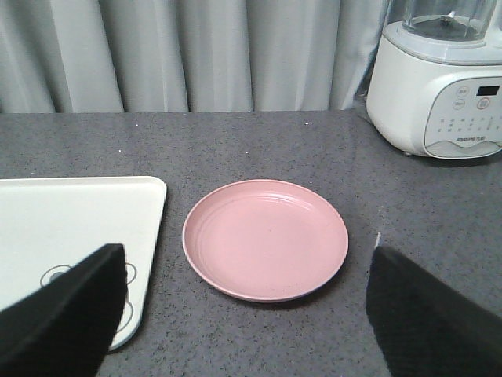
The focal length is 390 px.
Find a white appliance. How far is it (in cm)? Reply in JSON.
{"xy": [434, 101], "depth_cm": 55.6}
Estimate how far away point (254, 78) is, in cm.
76.0
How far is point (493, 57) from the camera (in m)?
0.542
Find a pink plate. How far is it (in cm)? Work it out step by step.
Location: (263, 239)
Endpoints: (183, 241), (347, 241)
Size in pixels = 347 − 183 = 164 px
Real size ≈ 19.5 cm
Distance = focal length × real size / size in pixels = 390 × 19.5 / 164 = 46.4 cm
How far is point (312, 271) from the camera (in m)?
0.445
